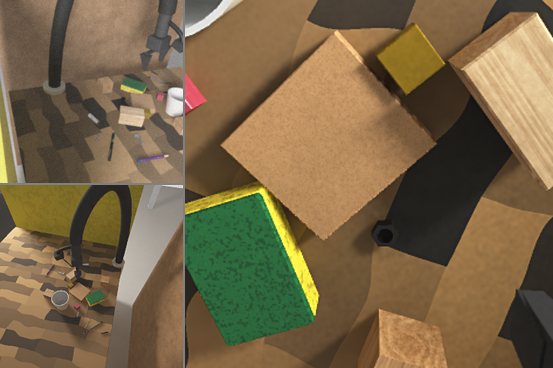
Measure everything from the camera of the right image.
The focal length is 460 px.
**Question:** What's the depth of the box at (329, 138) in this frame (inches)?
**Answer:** About 10.8 in from the camera.

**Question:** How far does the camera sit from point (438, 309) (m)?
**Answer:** 0.341 m or so.

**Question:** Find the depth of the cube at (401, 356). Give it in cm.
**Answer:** 30.2 cm or so.

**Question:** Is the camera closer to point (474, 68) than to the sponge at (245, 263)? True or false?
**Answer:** True.

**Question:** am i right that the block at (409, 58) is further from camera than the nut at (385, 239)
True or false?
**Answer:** False.

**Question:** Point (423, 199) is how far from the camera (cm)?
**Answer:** 31.0 cm from the camera.

